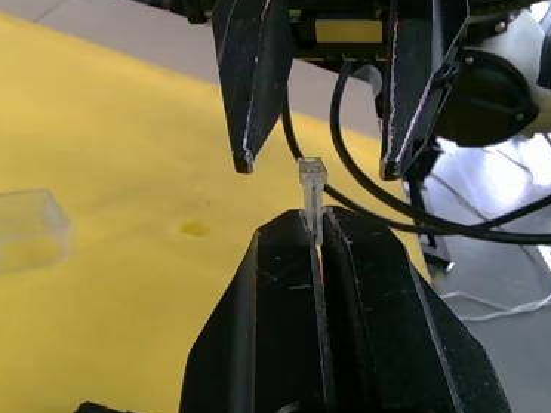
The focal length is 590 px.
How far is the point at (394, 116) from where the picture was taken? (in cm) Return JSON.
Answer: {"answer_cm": 11.2}
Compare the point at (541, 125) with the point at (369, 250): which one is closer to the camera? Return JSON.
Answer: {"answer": "point at (369, 250)"}
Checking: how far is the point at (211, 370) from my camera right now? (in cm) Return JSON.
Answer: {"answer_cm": 6.4}
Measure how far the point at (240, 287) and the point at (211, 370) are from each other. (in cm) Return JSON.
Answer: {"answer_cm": 1.2}
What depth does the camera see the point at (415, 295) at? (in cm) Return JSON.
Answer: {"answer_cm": 7.0}
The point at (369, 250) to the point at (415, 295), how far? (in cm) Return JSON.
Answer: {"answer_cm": 1.0}
